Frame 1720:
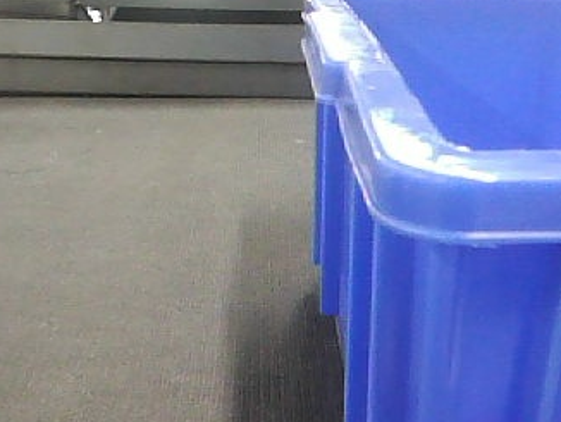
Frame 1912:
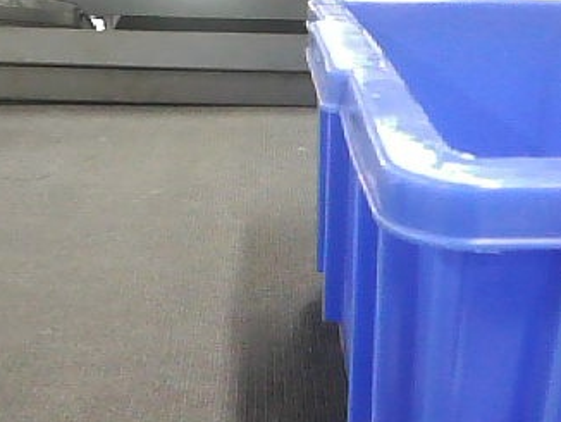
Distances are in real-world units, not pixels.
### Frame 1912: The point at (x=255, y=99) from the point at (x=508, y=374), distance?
Around 83.6 centimeters

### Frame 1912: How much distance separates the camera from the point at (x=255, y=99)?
Around 101.7 centimeters

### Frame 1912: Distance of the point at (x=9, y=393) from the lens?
Around 40.7 centimeters

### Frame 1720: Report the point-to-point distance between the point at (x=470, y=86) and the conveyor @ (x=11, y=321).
Around 29.1 centimeters

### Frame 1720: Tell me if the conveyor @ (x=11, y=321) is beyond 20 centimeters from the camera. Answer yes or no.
Yes

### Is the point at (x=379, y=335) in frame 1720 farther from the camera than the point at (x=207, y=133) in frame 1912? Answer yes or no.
No

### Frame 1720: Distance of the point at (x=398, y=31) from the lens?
Around 48.2 centimeters

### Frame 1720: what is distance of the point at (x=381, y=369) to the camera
Around 22.1 centimeters

